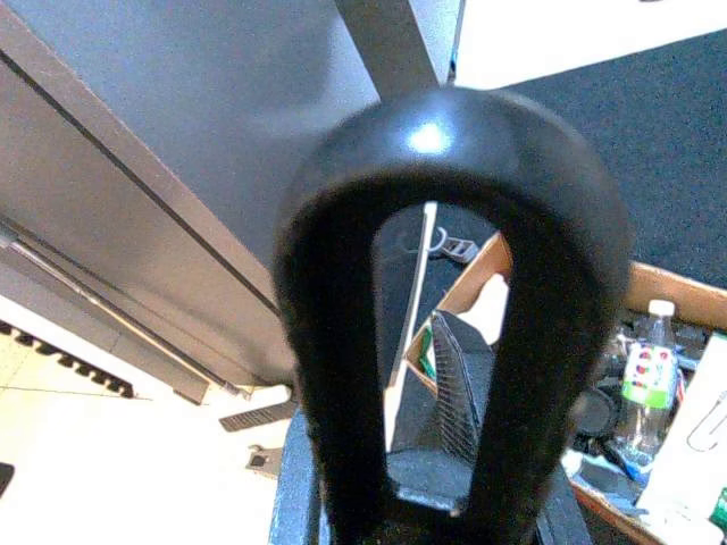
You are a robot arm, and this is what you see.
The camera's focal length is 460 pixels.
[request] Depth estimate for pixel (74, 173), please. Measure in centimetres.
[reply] 47.6 centimetres.
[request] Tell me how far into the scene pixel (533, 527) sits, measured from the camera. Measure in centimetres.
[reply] 6.4 centimetres.
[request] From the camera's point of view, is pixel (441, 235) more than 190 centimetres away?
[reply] No.
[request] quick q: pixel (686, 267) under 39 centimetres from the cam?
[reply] No.
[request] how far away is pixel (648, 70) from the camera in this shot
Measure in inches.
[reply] 42.8 inches.
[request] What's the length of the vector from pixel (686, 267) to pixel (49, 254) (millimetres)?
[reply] 1011 millimetres.
